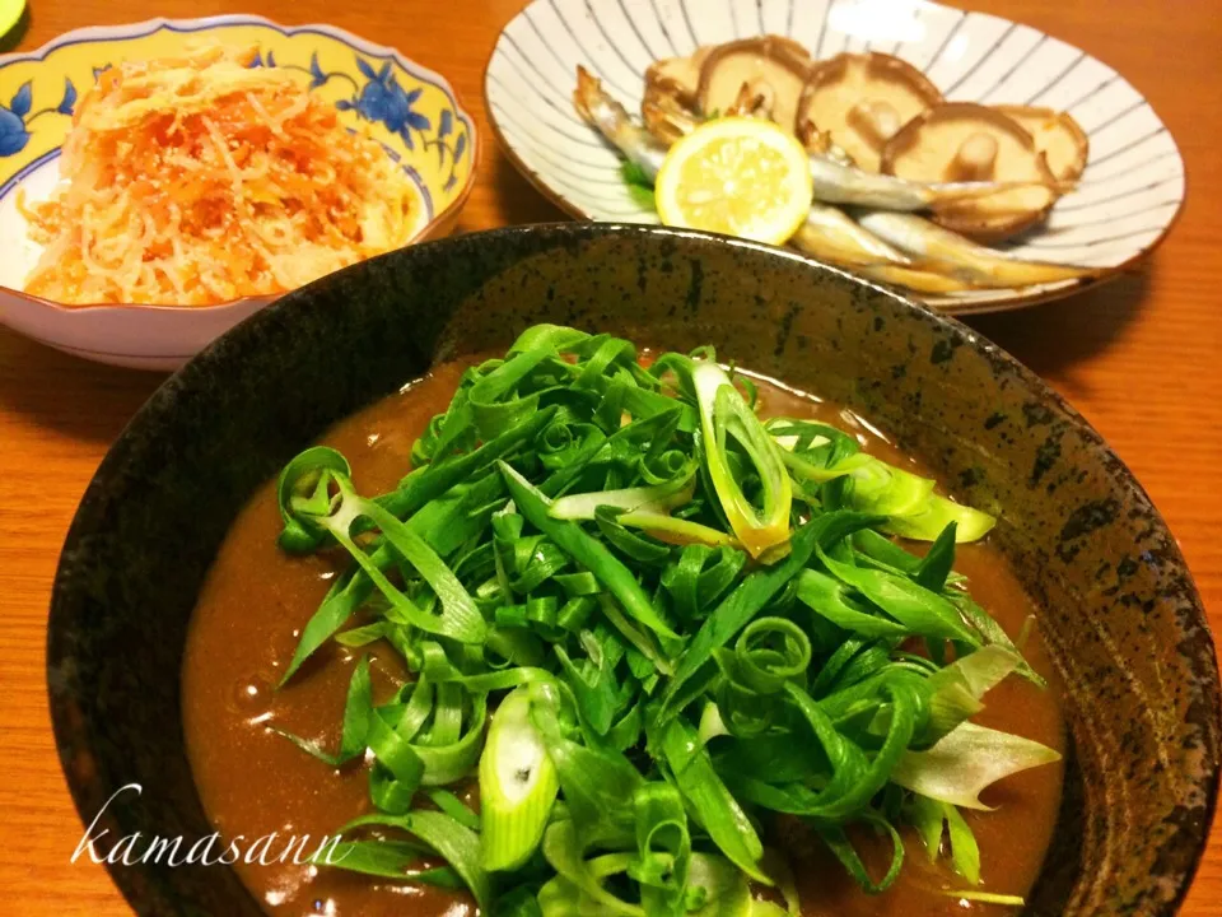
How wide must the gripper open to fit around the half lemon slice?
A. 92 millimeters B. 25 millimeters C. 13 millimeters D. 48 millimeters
D
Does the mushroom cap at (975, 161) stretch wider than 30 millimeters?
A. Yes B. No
A
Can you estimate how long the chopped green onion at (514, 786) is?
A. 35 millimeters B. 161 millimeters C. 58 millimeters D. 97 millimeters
A
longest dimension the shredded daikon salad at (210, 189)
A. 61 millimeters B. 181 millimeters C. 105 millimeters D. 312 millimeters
C
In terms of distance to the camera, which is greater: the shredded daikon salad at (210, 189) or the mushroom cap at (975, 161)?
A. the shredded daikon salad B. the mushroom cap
B
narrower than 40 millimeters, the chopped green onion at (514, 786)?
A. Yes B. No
A
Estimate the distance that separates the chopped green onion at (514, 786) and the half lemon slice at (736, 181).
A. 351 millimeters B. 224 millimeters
B
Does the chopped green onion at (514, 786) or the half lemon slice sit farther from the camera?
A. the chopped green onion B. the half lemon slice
B
